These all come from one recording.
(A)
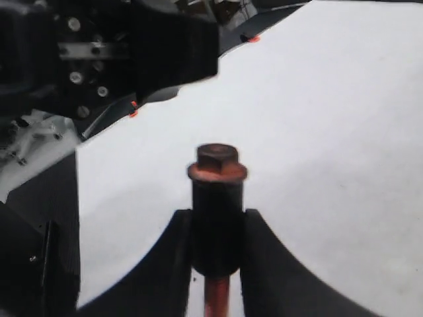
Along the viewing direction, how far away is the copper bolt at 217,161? 99 millimetres, roughly.
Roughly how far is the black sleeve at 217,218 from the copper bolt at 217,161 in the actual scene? roughly 18 millimetres
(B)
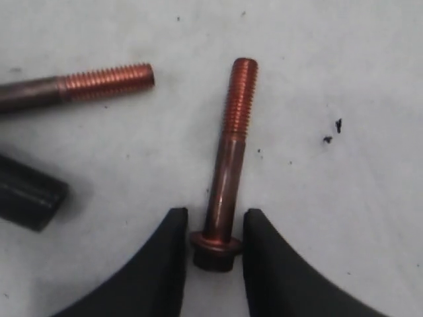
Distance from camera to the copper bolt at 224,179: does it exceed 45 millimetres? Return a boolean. True
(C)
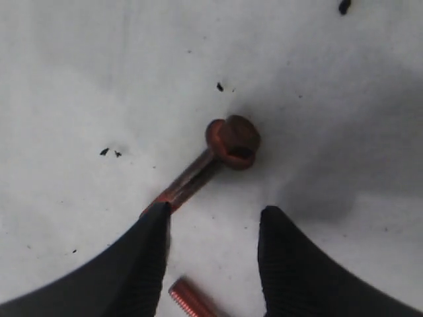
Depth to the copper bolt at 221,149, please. I'd say 113 millimetres.
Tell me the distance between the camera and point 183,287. The depth is 153 millimetres.
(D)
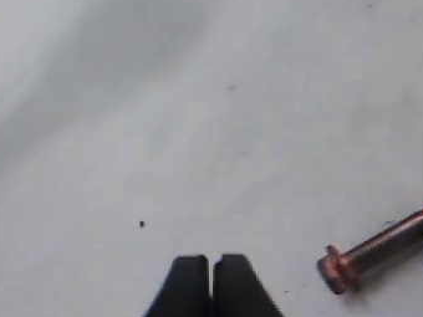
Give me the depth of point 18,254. Estimated at 353 millimetres.
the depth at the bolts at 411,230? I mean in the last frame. It's about 223 millimetres away.
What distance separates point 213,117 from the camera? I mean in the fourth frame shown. It's about 311 millimetres away.
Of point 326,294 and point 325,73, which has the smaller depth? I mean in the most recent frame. Point 326,294 sits closer.
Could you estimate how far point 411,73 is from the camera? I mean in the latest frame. Maybe 258 millimetres.
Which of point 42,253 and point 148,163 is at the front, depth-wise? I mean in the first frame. Pretty sure it's point 42,253.
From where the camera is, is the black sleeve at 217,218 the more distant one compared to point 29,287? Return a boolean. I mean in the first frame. False
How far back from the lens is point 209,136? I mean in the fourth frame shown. It's 307 millimetres away.
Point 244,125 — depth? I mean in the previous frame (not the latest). Close to 112 millimetres.
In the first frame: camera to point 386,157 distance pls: 298 millimetres.
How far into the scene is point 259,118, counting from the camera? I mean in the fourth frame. 294 millimetres.
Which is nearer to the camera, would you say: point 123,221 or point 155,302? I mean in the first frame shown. Point 155,302.
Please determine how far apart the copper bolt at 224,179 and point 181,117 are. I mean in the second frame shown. Around 25 millimetres, point to point.
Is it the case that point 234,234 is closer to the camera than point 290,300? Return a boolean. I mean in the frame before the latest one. False
